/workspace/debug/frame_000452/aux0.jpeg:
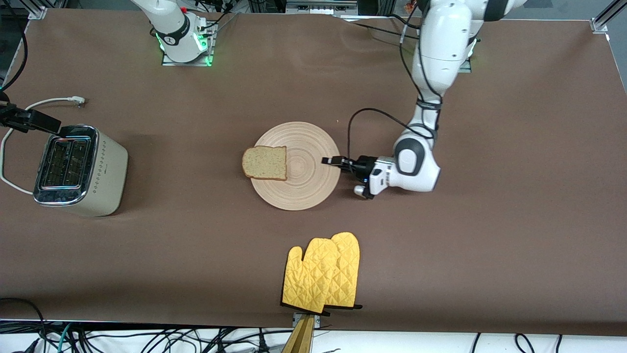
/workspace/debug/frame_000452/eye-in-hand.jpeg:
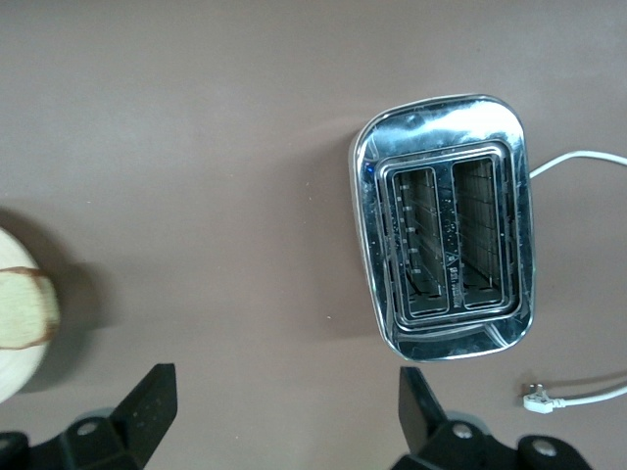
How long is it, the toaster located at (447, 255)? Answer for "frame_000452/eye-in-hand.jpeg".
24.3 cm.
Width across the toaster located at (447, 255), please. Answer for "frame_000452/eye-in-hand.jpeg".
15.5 cm.
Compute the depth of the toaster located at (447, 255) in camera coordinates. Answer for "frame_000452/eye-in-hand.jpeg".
35.5 cm.
